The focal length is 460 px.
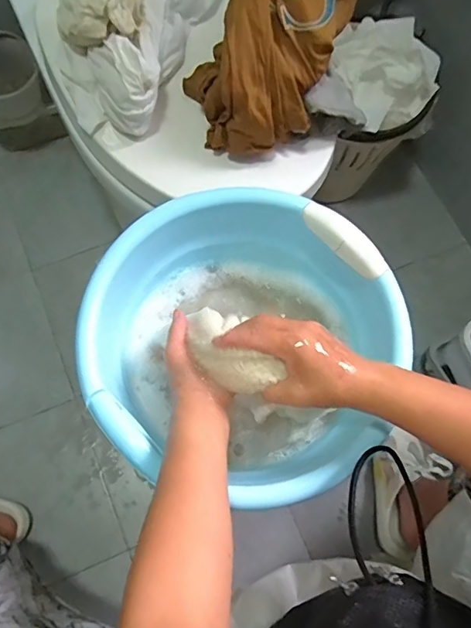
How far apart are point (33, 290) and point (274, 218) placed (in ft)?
2.149

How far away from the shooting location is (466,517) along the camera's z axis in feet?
1.726

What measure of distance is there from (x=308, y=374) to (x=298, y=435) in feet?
0.520

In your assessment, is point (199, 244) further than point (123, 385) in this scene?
Yes

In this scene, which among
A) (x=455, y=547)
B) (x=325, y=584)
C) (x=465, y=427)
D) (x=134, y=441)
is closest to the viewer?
(x=465, y=427)

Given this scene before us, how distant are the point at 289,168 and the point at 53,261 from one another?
62.7cm

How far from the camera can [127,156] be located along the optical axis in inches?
22.75

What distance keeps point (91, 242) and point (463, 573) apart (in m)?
0.868

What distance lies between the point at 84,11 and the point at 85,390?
414 mm

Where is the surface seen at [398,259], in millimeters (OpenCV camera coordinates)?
(395, -130, 1166)

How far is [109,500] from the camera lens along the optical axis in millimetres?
840

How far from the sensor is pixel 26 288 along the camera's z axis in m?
1.001

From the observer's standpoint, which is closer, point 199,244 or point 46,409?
point 199,244

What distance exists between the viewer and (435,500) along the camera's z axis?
74.2 centimetres

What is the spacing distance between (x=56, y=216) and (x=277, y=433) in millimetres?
766

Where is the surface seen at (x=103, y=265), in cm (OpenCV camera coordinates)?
(-14.6, -5.3, 50.8)

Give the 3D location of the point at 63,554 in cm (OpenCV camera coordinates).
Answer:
(-31.3, 43.7, 80.0)

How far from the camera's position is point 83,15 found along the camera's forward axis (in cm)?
52.7

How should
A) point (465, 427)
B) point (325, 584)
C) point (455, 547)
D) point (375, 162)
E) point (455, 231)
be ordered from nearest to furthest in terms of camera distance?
point (465, 427) → point (455, 547) → point (325, 584) → point (375, 162) → point (455, 231)

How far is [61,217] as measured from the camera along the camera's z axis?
3.404ft

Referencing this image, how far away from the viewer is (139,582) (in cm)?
30.0

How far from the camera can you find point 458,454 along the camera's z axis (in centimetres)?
38.2

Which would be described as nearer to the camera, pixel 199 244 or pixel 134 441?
pixel 134 441
